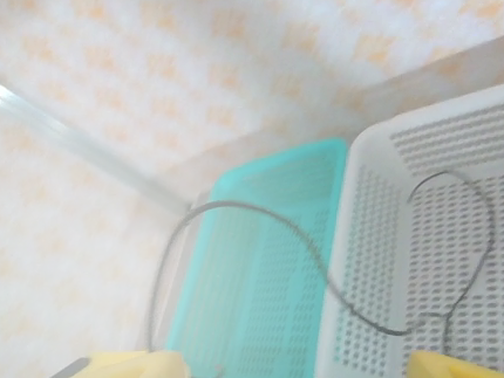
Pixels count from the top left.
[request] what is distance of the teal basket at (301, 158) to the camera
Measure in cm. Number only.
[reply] 66.8
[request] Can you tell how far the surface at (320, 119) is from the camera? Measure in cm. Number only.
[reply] 71.5
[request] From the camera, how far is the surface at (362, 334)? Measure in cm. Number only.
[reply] 50.1
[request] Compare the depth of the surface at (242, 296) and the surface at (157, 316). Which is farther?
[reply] surface at (157, 316)
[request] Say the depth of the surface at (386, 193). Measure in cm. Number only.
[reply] 59.6
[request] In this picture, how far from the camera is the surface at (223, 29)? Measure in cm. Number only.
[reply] 61.1
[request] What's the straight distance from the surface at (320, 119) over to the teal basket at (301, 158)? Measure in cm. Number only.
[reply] 8.7
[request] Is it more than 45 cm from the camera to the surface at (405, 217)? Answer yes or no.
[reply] Yes.
